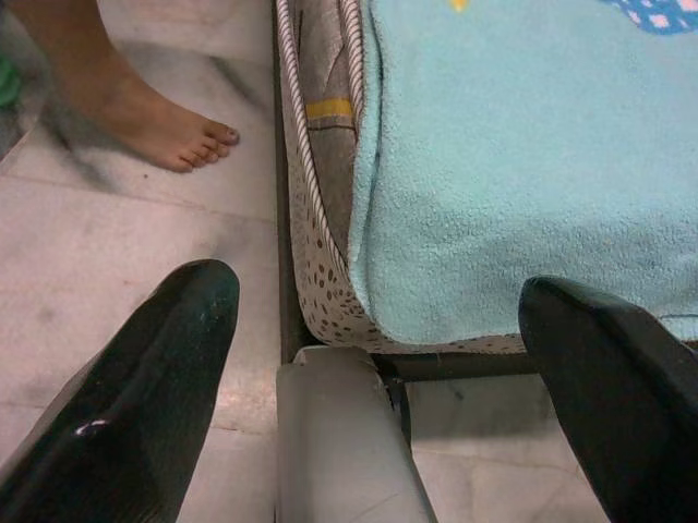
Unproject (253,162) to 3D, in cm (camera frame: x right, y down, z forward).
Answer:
(-15.8, -15.5, 70.7)

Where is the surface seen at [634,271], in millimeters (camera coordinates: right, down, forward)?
(146, 6, 227)

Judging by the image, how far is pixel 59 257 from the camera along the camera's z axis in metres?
0.600

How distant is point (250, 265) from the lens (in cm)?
63.7

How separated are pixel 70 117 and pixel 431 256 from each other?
711 mm

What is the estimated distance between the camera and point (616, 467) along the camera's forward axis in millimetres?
68

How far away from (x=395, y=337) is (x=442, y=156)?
9.1 centimetres

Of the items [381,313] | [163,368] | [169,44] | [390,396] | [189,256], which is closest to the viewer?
[163,368]

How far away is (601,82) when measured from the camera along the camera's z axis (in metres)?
0.255

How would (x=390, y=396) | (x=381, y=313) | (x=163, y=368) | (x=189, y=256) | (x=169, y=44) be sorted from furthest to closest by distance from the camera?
(x=169, y=44) → (x=189, y=256) → (x=390, y=396) → (x=381, y=313) → (x=163, y=368)

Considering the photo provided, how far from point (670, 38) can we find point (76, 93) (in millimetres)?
637

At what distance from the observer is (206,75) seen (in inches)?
30.06

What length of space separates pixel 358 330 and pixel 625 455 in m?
0.228

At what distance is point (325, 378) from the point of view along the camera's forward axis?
0.262m

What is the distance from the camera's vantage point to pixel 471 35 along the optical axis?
0.827 feet

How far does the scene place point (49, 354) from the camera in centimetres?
55.1

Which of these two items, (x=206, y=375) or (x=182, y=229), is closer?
(x=206, y=375)

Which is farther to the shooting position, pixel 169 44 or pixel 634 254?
pixel 169 44

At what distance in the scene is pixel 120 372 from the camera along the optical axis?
6.0cm

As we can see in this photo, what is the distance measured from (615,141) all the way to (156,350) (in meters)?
0.254

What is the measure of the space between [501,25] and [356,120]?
0.119 meters

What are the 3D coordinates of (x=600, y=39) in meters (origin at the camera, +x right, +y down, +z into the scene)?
(0.154, -0.137, 0.273)

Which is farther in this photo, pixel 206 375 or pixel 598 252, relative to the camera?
pixel 598 252
